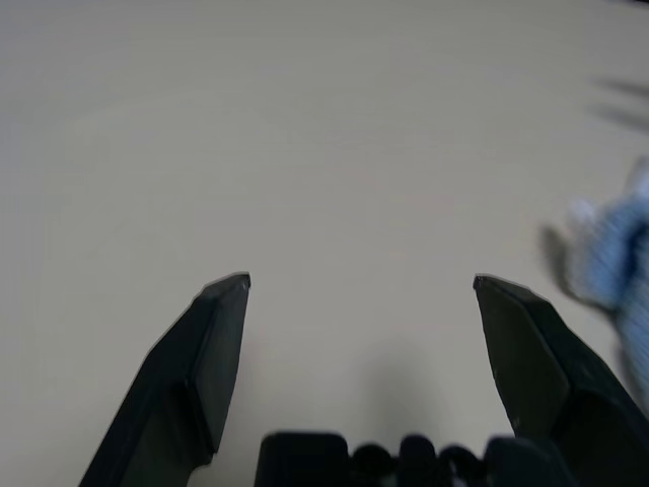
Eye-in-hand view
* **the spot at (501,339) vs the spot at (263,260) closest:** the spot at (501,339)
* **the spot at (238,323) z-depth:** 10.6 cm
* **the spot at (539,347) vs the spot at (9,197) nearer camera:** the spot at (539,347)
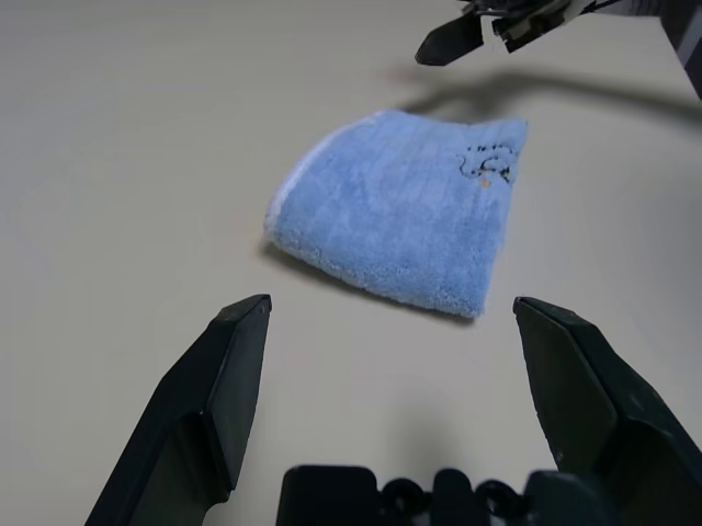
* **the spot at (660,453) z-depth:** 6.8 cm
* **the spot at (201,461) vs the spot at (103,336) nearer camera:** the spot at (201,461)
